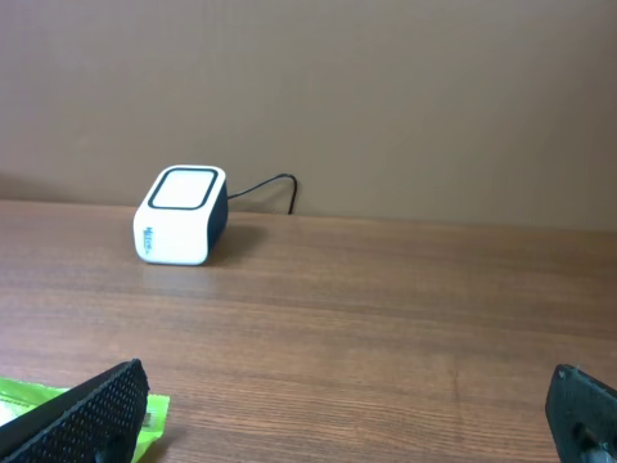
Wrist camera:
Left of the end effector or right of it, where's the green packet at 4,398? Left
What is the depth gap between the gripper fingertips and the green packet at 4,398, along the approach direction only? Roughly 0.135 m
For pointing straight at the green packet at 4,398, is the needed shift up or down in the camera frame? Down
